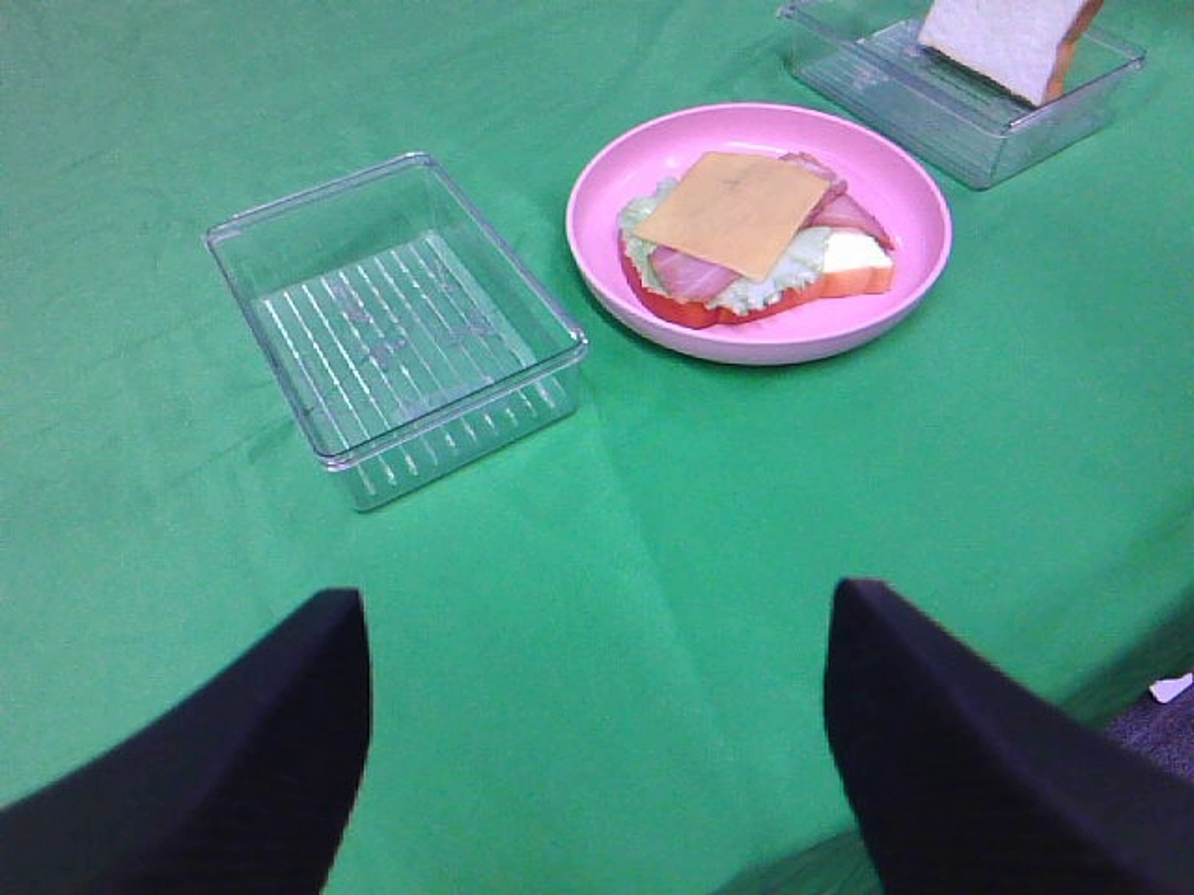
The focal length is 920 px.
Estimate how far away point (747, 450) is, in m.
0.446
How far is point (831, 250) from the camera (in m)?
0.500
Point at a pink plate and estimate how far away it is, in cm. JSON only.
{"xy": [661, 148], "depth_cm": 57.5}
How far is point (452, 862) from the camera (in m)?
0.332
